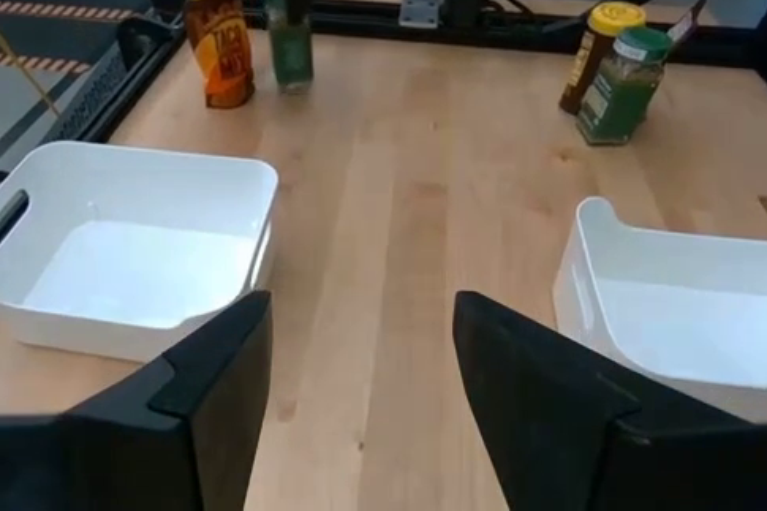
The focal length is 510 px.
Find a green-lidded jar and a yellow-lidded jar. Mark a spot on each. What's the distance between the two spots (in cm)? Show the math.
Green-lidded jar: pixel (631, 70), depth ≈ 45.6 cm
Yellow-lidded jar: pixel (617, 15), depth ≈ 48.3 cm
Offset across the image ≈ 6.1 cm
Depth offset = 48.3 - 45.6 = 2.7 cm
Total distance = √(offset across the image² + depth offset²) = √(6.1² + 2.7²) = 6.7 cm
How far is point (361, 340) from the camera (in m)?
0.36
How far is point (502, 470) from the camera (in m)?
0.09
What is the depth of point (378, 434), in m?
0.32
